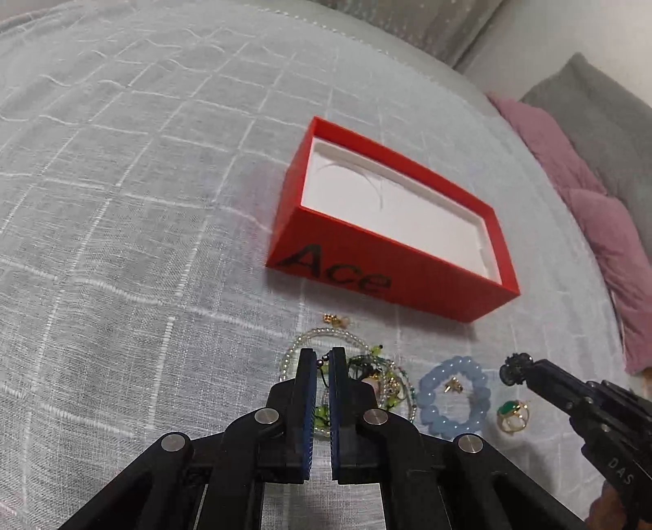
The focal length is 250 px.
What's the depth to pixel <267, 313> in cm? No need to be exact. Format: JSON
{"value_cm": 16}
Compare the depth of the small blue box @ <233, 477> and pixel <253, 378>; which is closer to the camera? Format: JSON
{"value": null}
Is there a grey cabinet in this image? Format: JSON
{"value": false}
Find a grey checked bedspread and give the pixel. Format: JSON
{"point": [122, 204]}
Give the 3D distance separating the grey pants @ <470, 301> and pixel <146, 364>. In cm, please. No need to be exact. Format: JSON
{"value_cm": null}
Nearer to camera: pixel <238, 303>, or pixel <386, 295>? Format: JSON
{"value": "pixel <238, 303>"}
